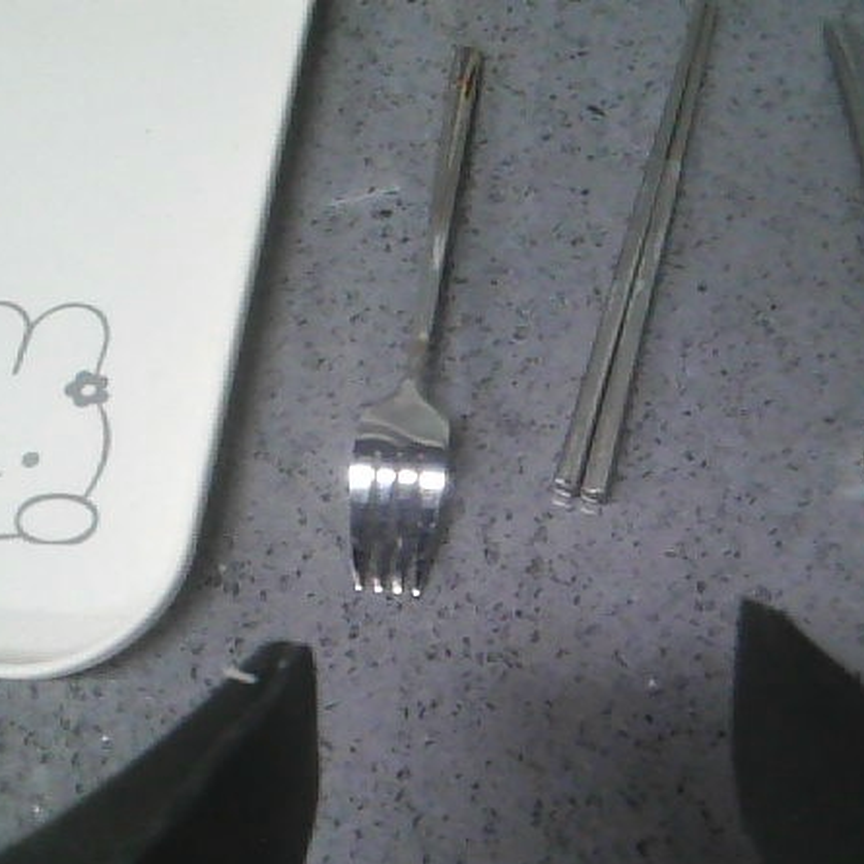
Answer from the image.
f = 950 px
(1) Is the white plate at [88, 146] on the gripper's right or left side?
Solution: That's left.
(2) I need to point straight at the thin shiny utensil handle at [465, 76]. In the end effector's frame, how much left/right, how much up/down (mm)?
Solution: It's 20mm left and 73mm up in the gripper's frame.
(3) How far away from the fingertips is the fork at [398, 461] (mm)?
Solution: About 135mm.
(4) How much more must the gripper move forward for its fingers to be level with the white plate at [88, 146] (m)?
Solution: 0.211m forward.
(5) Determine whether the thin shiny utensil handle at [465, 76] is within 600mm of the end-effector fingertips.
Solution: yep
